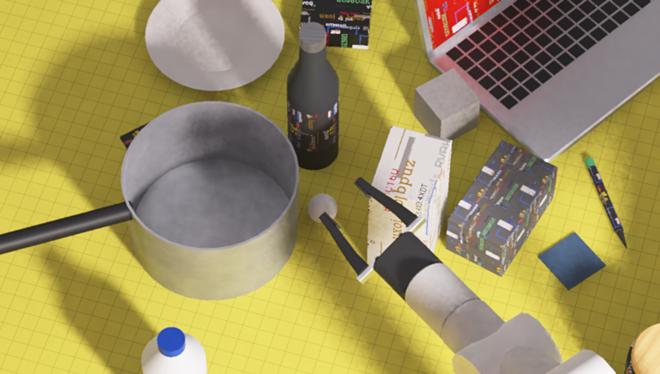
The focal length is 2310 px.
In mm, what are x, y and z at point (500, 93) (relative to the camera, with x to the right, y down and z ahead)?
(204, -112, 2773)

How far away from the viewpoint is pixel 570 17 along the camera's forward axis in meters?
2.836

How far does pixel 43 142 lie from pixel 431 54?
0.480 meters

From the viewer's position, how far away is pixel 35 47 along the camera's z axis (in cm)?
282.6

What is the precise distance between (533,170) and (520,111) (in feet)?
0.437

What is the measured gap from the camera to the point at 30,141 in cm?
275.1

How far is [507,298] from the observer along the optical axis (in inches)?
103.74

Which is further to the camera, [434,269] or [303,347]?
[303,347]

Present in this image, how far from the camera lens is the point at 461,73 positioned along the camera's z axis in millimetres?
2790

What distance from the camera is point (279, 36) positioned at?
9.241 ft

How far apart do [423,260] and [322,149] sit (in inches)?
15.82

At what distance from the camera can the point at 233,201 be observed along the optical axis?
2.701 meters

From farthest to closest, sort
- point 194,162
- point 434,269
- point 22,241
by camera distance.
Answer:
point 194,162, point 22,241, point 434,269

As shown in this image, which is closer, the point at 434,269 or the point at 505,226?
the point at 434,269

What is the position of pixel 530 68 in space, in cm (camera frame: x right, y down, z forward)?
(24.2, -14.3, 279.3)

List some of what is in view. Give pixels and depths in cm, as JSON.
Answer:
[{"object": "box", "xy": [501, 208], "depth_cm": 262.1}, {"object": "pot", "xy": [199, 202], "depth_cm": 270.0}]

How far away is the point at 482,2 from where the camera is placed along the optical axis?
9.245 ft

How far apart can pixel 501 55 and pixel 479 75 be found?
0.041m
